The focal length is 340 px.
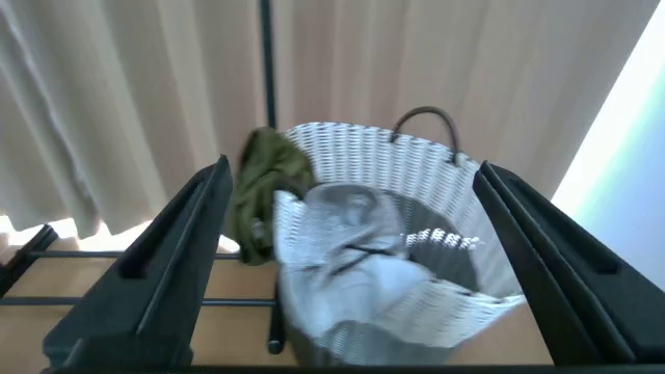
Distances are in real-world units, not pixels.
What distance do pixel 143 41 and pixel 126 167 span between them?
34.6 cm

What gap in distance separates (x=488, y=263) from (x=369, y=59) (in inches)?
20.47

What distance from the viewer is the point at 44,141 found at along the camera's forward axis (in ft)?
2.70

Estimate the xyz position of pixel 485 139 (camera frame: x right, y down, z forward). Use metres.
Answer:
(0.454, -0.141, 0.979)

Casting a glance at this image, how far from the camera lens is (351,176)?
0.77 m

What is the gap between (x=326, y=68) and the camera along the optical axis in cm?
79.5

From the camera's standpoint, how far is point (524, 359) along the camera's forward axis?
2.582ft

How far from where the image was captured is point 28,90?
755 mm

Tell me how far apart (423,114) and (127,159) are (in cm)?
79.1

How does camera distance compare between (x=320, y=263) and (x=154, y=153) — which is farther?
(x=154, y=153)

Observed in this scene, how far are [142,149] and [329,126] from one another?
1.674ft

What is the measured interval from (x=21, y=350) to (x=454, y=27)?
1.19 m

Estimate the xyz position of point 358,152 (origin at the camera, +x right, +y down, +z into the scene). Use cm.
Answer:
(6.3, -7.8, 73.1)

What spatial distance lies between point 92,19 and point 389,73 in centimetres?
65.0

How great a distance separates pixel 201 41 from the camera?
2.424 ft

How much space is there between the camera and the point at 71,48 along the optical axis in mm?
700

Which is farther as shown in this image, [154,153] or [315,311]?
[154,153]

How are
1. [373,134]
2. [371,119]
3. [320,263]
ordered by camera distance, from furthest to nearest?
[371,119] → [373,134] → [320,263]

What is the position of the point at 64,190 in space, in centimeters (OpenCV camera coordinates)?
(-71.6, 0.6, 90.4)

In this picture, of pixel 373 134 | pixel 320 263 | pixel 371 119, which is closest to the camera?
pixel 320 263

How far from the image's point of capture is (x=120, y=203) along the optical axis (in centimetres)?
95.7

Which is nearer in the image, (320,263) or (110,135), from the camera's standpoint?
(320,263)

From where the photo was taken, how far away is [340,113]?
0.87 m
